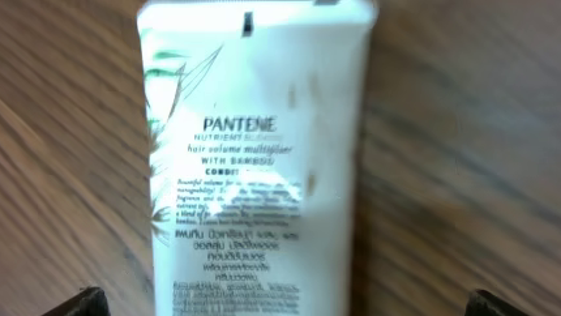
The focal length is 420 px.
<question>How far away does the surface at [459, 51] sit from the point where this was shot? [cm]</question>
<answer>12.9</answer>
<question>Estimate how far from the lens the surface at [479, 212] is. [cm]</question>
<answer>13.3</answer>
<question>The surface at [513, 31] — depth? [cm]</question>
<answer>12.6</answer>
<question>Is the surface at [102, 150] less than 8 centimeters from the camera? Reply YES or NO.</question>
<answer>NO.</answer>
